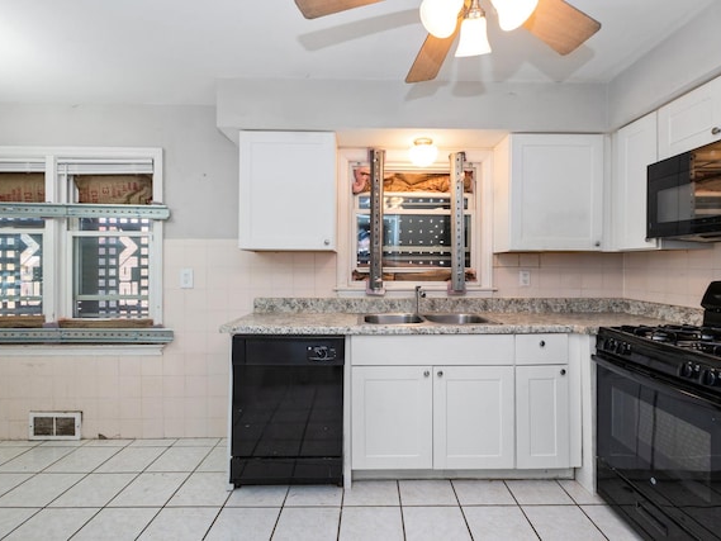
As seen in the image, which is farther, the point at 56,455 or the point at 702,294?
the point at 56,455

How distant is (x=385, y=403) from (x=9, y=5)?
2493mm

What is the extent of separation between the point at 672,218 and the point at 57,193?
361cm

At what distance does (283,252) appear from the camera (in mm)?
2756

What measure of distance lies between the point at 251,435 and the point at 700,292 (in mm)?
2474

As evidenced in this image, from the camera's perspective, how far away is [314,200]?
238 cm

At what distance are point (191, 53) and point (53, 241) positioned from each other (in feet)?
5.31

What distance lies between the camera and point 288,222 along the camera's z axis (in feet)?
7.81

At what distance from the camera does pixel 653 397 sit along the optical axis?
5.25 ft

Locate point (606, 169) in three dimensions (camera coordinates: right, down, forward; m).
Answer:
(1.48, -0.61, 2.40)

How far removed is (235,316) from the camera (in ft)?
9.07

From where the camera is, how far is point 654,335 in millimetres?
1715

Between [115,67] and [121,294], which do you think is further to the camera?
[121,294]

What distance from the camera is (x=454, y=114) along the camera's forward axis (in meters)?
2.34

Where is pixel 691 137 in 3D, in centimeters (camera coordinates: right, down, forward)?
(152, -61, 184)

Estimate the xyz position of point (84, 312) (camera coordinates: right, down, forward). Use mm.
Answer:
(-1904, 288, 2807)

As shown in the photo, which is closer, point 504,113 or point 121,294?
point 504,113

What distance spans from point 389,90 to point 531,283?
5.13ft

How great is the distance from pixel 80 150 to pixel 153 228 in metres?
0.71

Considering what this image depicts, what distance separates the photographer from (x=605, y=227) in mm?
2403

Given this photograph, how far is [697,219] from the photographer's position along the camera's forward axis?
1.71 metres
